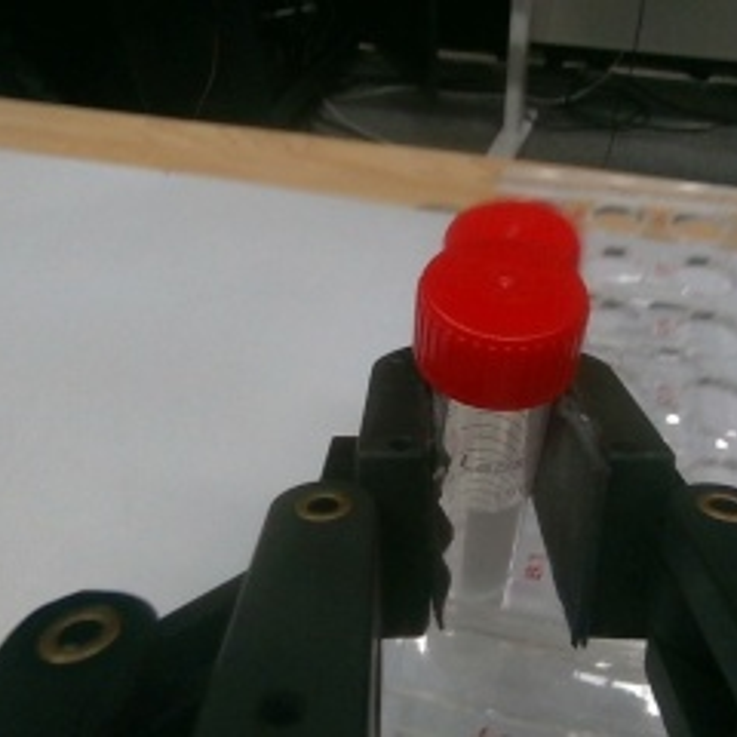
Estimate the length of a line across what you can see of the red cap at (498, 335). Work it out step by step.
Actual size ≈ 1.7 cm
Edges: (490, 405), (508, 259)
Apparent size = √((508 − 490)² + (405 − 259)²) = 147 px
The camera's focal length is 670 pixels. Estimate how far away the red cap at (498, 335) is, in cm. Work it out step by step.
Depth = focal length × actual size / apparent size = 670 × 1.7 / 147 = 7.7 cm
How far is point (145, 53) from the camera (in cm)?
138.5
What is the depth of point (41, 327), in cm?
28.3
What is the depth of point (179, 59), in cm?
140.2
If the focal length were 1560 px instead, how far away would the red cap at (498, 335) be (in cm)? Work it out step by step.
Depth = focal length × actual size / apparent size = 1560 × 1.7 / 147 = 18.0 cm
